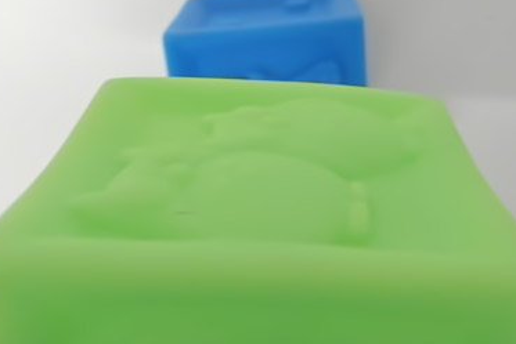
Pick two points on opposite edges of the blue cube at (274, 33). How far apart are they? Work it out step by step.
Physical size: about 5.3 cm
Endpoints: (165, 33), (363, 33)
Size in pixels = 363 - 165 = 198 px
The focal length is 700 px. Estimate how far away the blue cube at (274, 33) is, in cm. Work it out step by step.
Depth = focal length * physical size / size in pixels = 700 * 5.3 / 198 = 18.7 cm
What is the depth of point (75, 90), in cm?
24.5
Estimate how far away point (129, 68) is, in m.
0.243
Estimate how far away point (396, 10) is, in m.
0.236
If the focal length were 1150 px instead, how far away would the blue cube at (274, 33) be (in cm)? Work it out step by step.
Depth = focal length * physical size / size in pixels = 1150 * 5.3 / 198 = 30.8 cm
